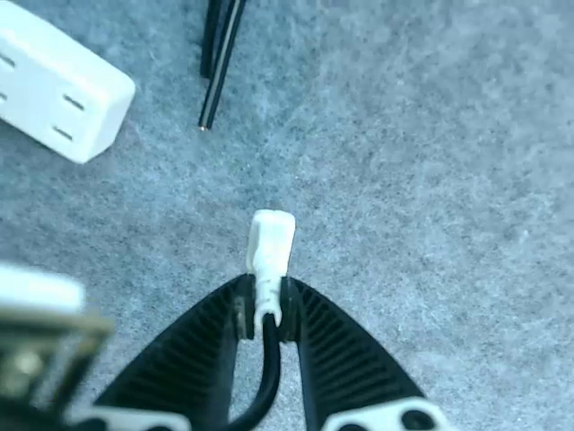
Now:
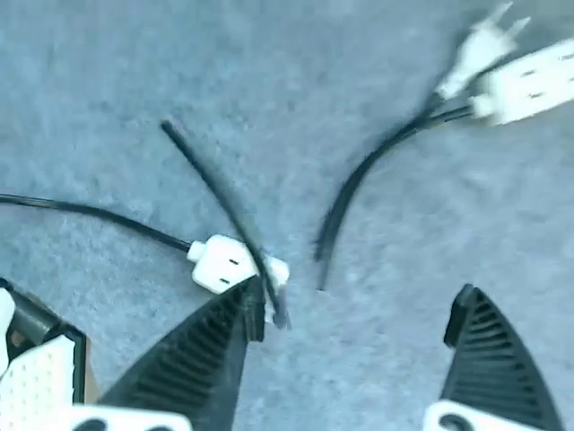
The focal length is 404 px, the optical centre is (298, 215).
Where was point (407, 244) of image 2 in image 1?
[361, 56]
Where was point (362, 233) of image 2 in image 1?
[284, 32]
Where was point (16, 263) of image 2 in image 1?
out of view
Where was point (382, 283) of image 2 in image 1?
[317, 125]
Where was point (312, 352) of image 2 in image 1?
[207, 234]
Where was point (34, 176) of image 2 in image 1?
out of view
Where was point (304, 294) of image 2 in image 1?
[188, 142]
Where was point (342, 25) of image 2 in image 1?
out of view
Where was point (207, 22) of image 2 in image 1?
out of view
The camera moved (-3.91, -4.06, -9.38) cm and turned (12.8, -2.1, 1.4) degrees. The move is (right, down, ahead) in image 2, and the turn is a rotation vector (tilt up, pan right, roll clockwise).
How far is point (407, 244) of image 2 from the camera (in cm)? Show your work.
In image 1: (361, 56)
Lens distortion: small
Corrected for the turn = (361, 56) rotated by (-12.8, 2.1, -1.4) degrees = (369, 151)
Disparity in y = 151 - 244 = -93 px
Pixels from centre = 151 - 215 = -64 px
Depth = (focal length * move down - pixels from centre * move ahead) / disparity = (404 * (-4.06) - (-64) * (-9.38)) / (-93) = (-1640.24 - 600.32) / (-93) = -2240.56 / (-93) = 24.1 cm
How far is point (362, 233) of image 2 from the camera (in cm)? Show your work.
In image 1: (284, 32)
Lens distortion: small
Corrected for the turn = (284, 32) rotated by (-12.8, 2.1, -1.4) degrees = (296, 133)
Disparity in y = 133 - 233 = -100 px
Pixels from centre = 133 - 215 = -82 px
Depth = (focal length * move down - pixels from centre * move ahead) / disparity = (404 * (-4.06) - (-82) * (-9.38)) / (-100) = (-1640.24 - 769.16) / (-100) = -2409.4 / (-100) = 24.1 cm
